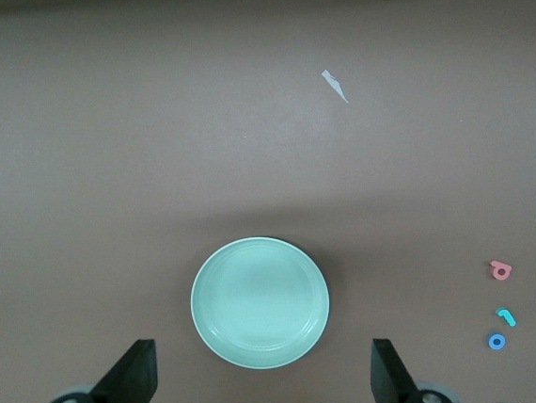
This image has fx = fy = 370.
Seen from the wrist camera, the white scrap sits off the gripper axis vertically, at 21.7 centimetres up.
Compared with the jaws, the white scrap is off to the right.
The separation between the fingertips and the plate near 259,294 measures 38.3 centimetres.
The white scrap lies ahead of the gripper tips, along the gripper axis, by 36.1 centimetres.
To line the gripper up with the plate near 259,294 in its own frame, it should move 3.3 centimetres left and 9.6 centimetres down.
